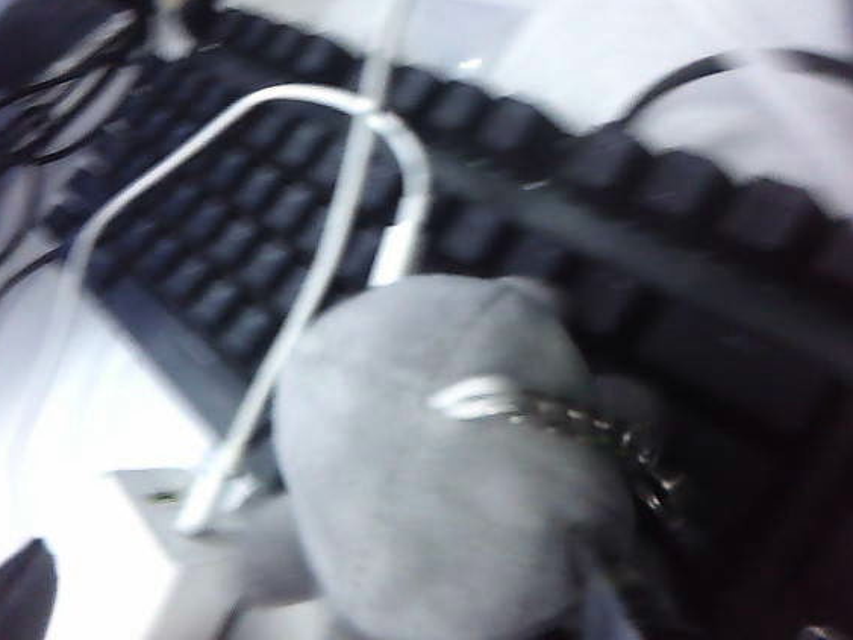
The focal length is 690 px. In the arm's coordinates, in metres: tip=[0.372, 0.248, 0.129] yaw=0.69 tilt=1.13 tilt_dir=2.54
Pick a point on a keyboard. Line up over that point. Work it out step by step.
Keyboard: pixel (708, 287)
Spot straight below the gripper: (380, 557)
Gap right in the picture ≈ 0.052 m
Gap up in the picture ≈ 0.054 m
Picture right, in the arm's axes = (cos(yaw), sin(yaw)) = (cos(0.69), sin(0.69)) = (0.771, 0.637)
Picture up, in the arm's axes = (-sin(yaw), cos(yaw)) = (-0.637, 0.771)
Move = gap right * picture right + gap up * picture up = 0.052 * (0.771, 0.637) + 0.054 * (-0.637, 0.771) = (0.006, 0.075) m
Goal = tip + move = (0.372, 0.248) + (0.006, 0.075) = (0.378, 0.323) m
Length of the move = sqrt(0.006^2 + 0.075^2) = 0.075 m
Lined up before moving (within 0.02 m)? 0.075 >= 0.02, so no
